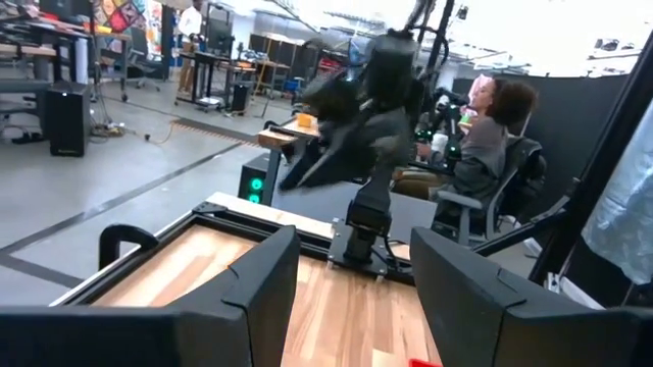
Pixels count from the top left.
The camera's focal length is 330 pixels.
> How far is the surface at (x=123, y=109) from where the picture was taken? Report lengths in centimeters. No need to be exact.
The depth is 508 cm.
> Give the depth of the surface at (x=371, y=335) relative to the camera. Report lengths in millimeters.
I'd estimate 530 mm.
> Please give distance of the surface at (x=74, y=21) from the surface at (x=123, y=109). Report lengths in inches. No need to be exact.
About 55 in, straight-line.
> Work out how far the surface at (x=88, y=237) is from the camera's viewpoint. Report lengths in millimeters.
Around 2055 mm.
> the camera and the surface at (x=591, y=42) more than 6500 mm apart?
No
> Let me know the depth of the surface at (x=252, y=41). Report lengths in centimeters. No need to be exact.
The surface at (x=252, y=41) sits about 538 cm away.
